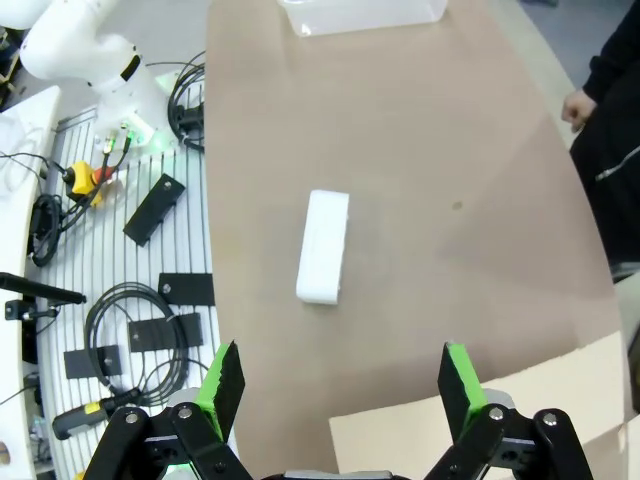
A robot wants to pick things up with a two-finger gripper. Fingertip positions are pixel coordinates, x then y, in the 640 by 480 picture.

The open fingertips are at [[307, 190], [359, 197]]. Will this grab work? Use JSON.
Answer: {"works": false, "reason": "off_balance"}

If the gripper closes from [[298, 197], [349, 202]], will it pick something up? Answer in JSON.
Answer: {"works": false, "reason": "off_balance"}

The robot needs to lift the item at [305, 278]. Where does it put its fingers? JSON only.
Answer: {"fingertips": [[298, 246], [353, 252]]}

